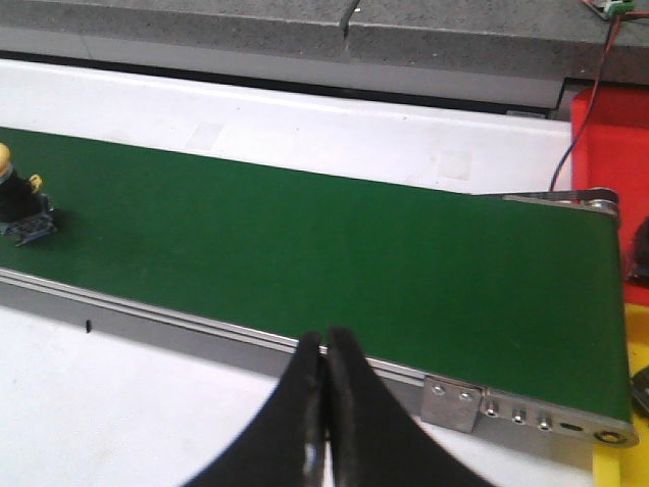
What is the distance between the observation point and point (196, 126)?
0.58m

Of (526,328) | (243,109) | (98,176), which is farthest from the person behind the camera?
(243,109)

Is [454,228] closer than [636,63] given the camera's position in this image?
Yes

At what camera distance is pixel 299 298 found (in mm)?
336

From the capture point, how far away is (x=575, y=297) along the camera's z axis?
31.7cm

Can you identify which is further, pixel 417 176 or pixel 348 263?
pixel 417 176

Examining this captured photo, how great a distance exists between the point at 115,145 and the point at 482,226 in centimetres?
32.6

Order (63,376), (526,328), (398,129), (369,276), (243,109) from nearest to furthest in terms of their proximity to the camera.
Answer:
(526,328) < (369,276) < (63,376) < (398,129) < (243,109)

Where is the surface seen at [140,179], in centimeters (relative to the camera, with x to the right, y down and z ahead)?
(-15.6, -5.5, 42.6)

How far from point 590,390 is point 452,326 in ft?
0.26

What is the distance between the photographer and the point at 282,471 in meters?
0.06

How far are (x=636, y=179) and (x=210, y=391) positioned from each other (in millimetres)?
414

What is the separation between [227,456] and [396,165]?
1.519ft

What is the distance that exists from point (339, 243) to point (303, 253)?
27 mm

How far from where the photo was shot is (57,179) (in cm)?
43.7

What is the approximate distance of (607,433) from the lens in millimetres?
275

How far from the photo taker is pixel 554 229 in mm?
351

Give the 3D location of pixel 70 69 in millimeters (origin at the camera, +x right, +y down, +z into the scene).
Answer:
(-343, -235, 679)

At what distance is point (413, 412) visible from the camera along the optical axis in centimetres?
34.9

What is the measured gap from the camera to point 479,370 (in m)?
0.29

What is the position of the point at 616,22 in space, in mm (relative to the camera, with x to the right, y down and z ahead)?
(263, -198, 452)

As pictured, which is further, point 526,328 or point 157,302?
point 157,302

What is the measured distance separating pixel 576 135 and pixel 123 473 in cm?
46.4
